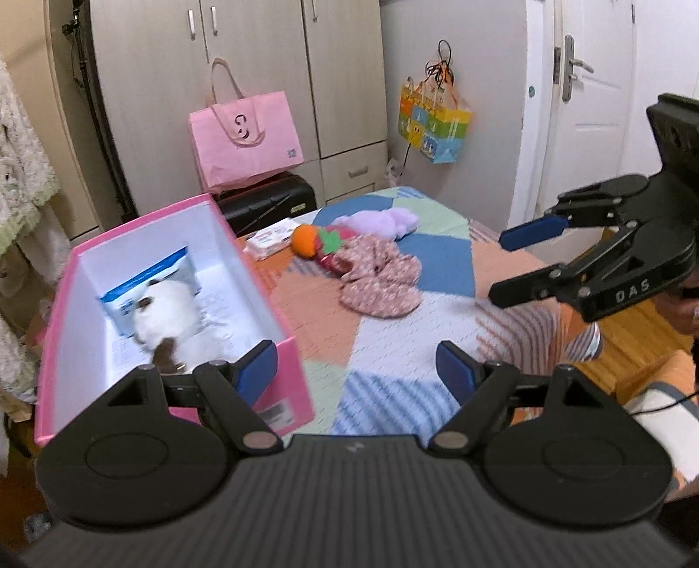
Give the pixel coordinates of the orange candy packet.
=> This image doesn't seem to have an orange candy packet in it.
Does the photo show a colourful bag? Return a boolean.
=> true
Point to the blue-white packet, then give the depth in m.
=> (149, 280), 0.307 m
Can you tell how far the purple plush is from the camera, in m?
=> The distance from the camera to the purple plush comes out to 0.449 m.
